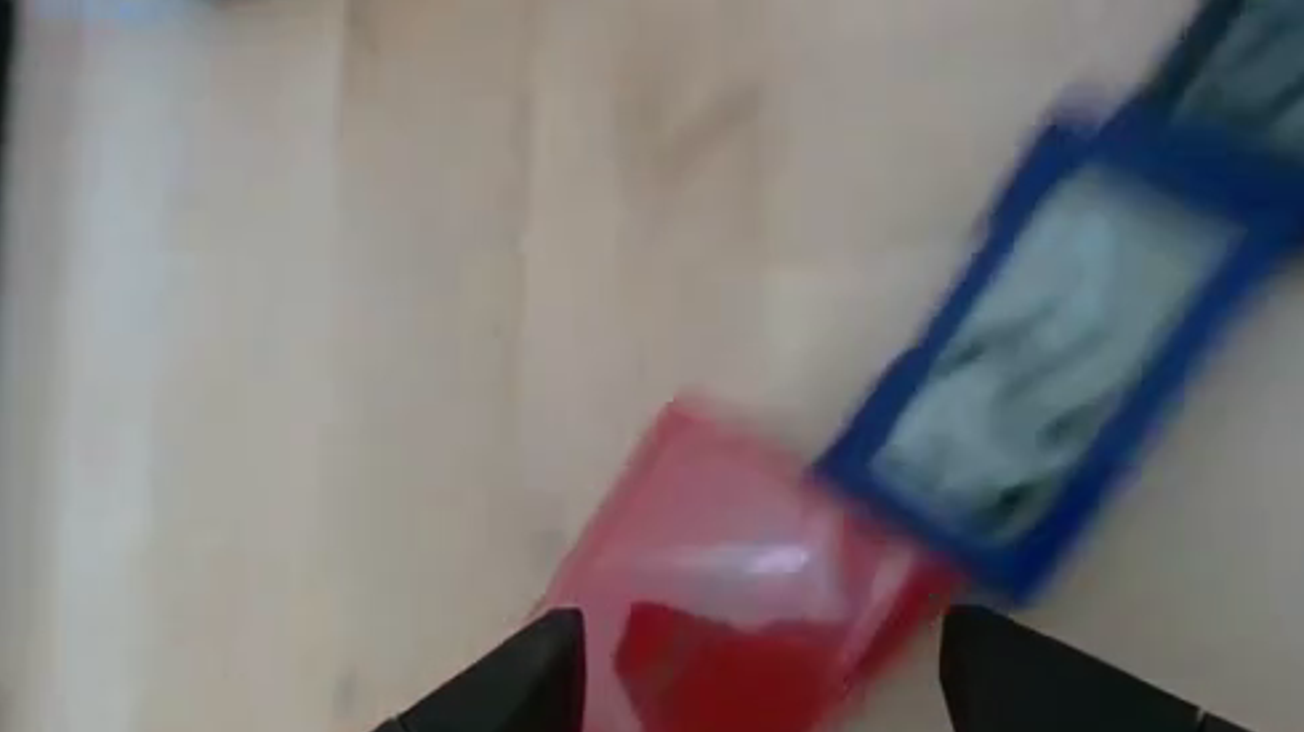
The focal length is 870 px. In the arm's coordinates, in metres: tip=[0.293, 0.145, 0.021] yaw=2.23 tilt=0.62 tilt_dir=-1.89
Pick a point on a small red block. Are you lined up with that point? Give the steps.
Small red block: pixel (738, 661)
Where the gripper would land if lowered vertically: (768, 636)
Gap right in the image ≈ -0.004 m
Gap up in the image ≈ -0.003 m
Image right, in the arm's axes = (cos(yaw), sin(yaw)) = (cos(2.23), sin(2.23)) = (-0.612, 0.790)
Image up, in the arm's axes = (-sin(yaw), cos(yaw)) = (-0.790, -0.612)
Move = gap right × image right + gap up × image up = -0.004 × (-0.612, 0.790) + (-0.003) × (-0.790, -0.612) = (0.005, -0.001) m
New position = tip + move = (0.293, 0.145) + (0.005, -0.001) = (0.298, 0.144) m
Distance to move = √(0.005² + (-0.001)²) = 0.005 m
Lined up (within 0.02 m)? 0.005 < 0.02, so yes
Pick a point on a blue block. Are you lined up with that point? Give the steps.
Blue block: pixel (1060, 371)
Where the gripper would land if lowered vertically: (768, 636)
Gap right in the image ≈ 0.038 m
Gap up in the image ≈ 0.035 m
Image right, in the arm's axes = (cos(yaw), sin(yaw)) = (cos(2.23), sin(2.23)) = (-0.612, 0.790)
Image up, in the arm's axes = (-sin(yaw), cos(yaw)) = (-0.790, -0.612)
Move = gap right × image right + gap up × image up = 0.038 × (-0.612, 0.790) + 0.035 × (-0.790, -0.612) = (-0.051, 0.009) m
New position = tip + move = (0.293, 0.145) + (-0.051, 0.009) = (0.242, 0.154) m
Distance to move = √((-0.051)² + 0.009²) = 0.052 m
Lined up (within 0.02 m)? 0.052 ≥ 0.02, so no
